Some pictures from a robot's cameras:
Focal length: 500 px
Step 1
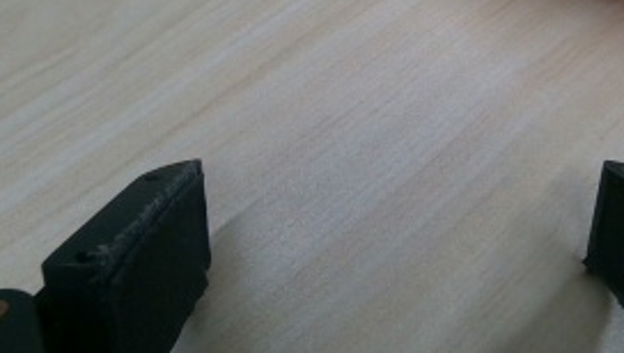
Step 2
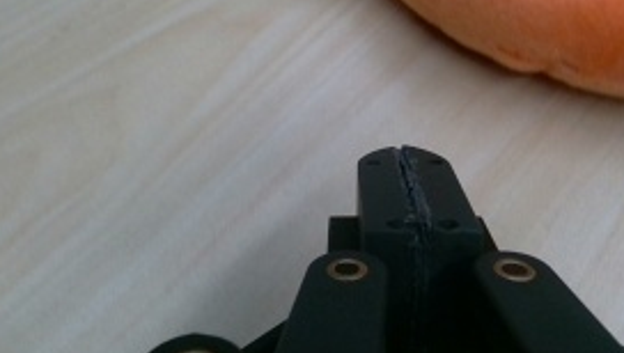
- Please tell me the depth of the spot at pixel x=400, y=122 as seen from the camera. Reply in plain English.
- I'd say 16.2 centimetres.
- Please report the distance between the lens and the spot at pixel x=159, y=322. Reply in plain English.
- Estimated at 13.7 centimetres.
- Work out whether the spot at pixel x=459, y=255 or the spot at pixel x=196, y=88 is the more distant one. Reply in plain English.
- It would be the spot at pixel x=196, y=88.
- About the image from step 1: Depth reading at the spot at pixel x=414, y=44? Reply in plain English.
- It's roughly 13.0 centimetres from the lens.
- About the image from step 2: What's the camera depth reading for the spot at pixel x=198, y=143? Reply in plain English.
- About 16.0 centimetres.
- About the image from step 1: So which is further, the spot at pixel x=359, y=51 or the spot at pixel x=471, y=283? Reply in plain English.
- The spot at pixel x=359, y=51.
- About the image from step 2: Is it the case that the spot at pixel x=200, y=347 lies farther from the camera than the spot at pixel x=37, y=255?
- Nope.
